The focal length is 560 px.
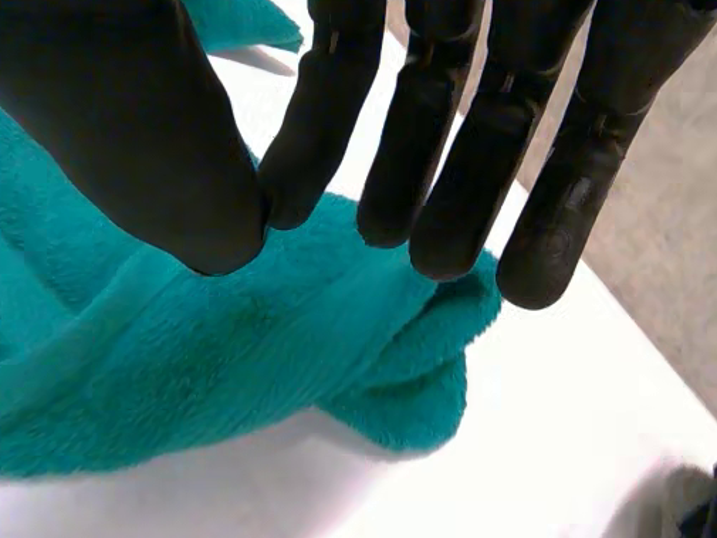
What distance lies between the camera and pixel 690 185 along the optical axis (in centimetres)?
58.1

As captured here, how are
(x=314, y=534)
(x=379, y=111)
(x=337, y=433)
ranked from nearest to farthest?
1. (x=314, y=534)
2. (x=337, y=433)
3. (x=379, y=111)

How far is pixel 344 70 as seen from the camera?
139 millimetres

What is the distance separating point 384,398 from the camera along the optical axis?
0.264 metres

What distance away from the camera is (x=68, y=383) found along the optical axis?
19.2 cm

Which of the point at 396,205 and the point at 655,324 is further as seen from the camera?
the point at 655,324

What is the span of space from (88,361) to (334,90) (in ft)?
0.437

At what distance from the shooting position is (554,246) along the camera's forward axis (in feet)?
0.372

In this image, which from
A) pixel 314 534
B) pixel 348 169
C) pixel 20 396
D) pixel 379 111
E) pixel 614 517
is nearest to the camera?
pixel 20 396

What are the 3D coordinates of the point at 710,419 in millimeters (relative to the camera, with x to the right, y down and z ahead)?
(372, 159, 580)

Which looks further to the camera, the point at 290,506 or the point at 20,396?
the point at 290,506

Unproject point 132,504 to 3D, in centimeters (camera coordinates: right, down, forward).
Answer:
(-7.5, 7.9, 18.3)

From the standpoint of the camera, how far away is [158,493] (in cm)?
19.0

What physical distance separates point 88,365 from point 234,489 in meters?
0.070

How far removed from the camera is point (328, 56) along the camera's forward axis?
138 mm

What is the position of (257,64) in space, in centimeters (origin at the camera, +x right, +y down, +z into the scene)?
(-8.0, -16.1, 44.8)

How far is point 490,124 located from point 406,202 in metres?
0.027

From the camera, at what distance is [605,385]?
1.519 feet

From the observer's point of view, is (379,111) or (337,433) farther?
(379,111)

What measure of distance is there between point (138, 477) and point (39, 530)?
3.4 centimetres

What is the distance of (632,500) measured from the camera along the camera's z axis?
1.218 feet

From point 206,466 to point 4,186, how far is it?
14.2 cm
